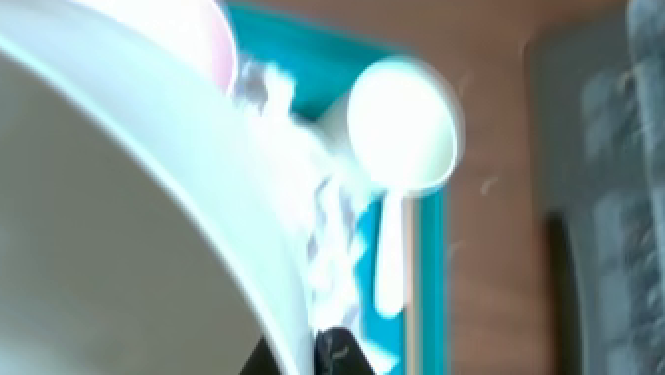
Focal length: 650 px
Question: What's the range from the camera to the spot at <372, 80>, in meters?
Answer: 0.369

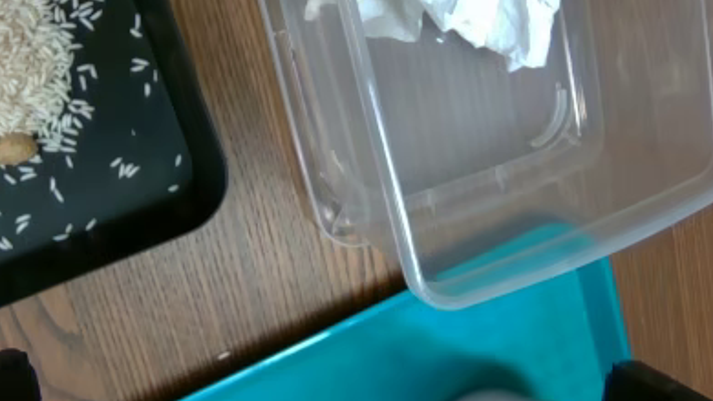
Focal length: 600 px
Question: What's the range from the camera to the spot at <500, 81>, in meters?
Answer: 0.345

